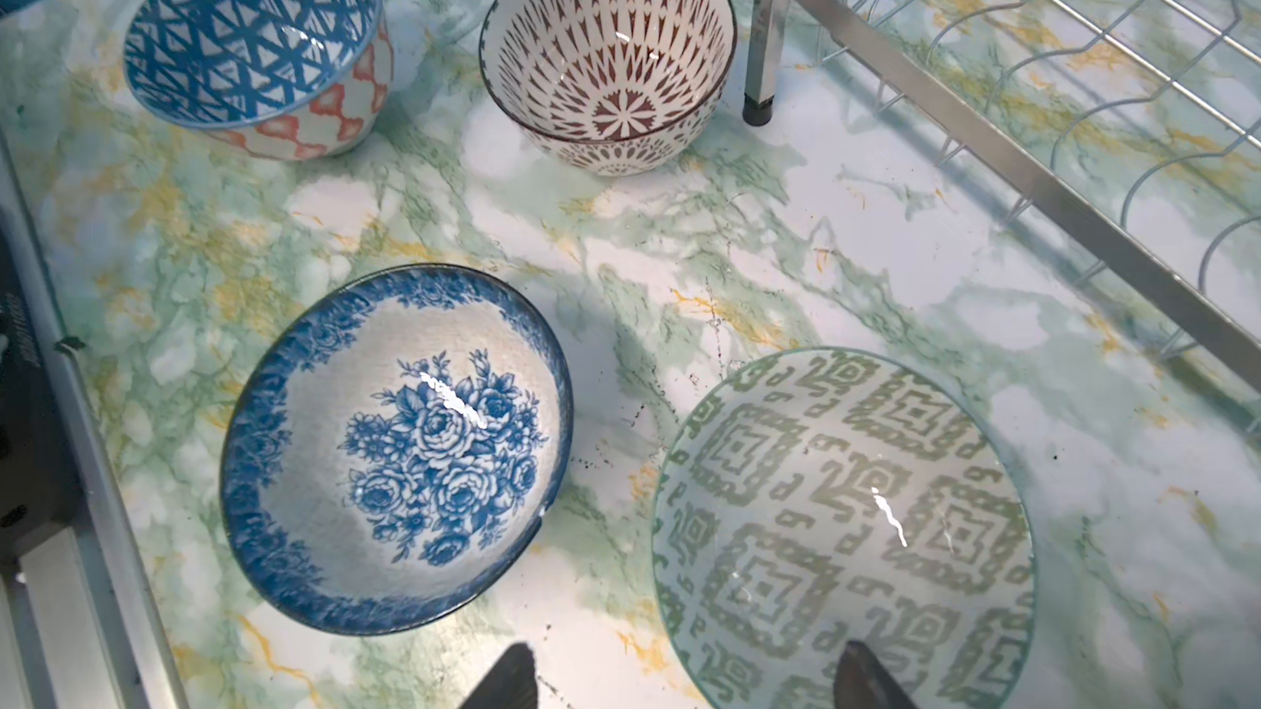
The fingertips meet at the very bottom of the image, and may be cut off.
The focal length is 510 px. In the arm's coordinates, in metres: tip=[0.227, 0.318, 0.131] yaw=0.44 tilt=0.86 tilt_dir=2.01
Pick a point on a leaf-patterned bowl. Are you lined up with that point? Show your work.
Leaf-patterned bowl: at (400, 428)
Spot straight below the gripper: (676, 647)
Error right in the picture: about -0.117 m
Error up in the picture: about 0.075 m
Picture right, in the arm's axes = (cos(yaw), sin(yaw)) = (cos(0.44), sin(0.44)) = (0.905, 0.426)
Picture up, in the arm's axes = (-sin(yaw), cos(yaw)) = (-0.426, 0.905)
Move = error right * picture right + error up * picture up = -0.117 * (0.905, 0.426) + 0.075 * (-0.426, 0.905) = (-0.138, 0.018) m
Goal = tip + move = (0.227, 0.318) + (-0.138, 0.018) = (0.089, 0.336) m
Length of the move = sqrt((-0.138)^2 + 0.018^2) = 0.139 m
Lined up (within 0.02 m)? 0.139 >= 0.02, so no
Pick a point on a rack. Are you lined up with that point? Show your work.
Rack: at (1173, 105)
Spot straight below the gripper: (676, 647)
Error right in the picture: about 0.278 m
Error up in the picture: about 0.254 m
Picture right, in the arm's axes = (cos(yaw), sin(yaw)) = (cos(0.44), sin(0.44)) = (0.905, 0.426)
Picture up, in the arm's axes = (-sin(yaw), cos(yaw)) = (-0.426, 0.905)
Move = error right * picture right + error up * picture up = 0.278 * (0.905, 0.426) + 0.254 * (-0.426, 0.905) = (0.143, 0.348) m
Goal = tip + move = (0.227, 0.318) + (0.143, 0.348) = (0.370, 0.666) m
Length of the move = sqrt(0.143^2 + 0.348^2) = 0.376 m
Lined up (within 0.02 m)? 0.376 >= 0.02, so no
